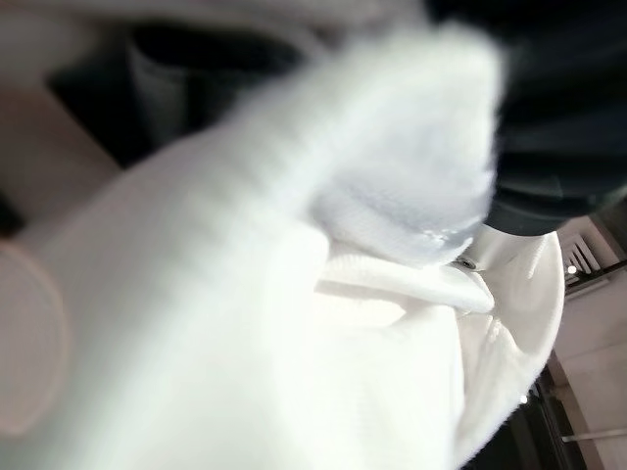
- the point at (77, 24) camera range (mm): 38
- the point at (599, 164) camera range (mm): 53
- the point at (470, 34) camera range (mm): 43
- the point at (143, 435) camera range (mm): 45
- the point at (496, 326) camera range (mm): 100
- the point at (290, 31) camera range (mm): 43
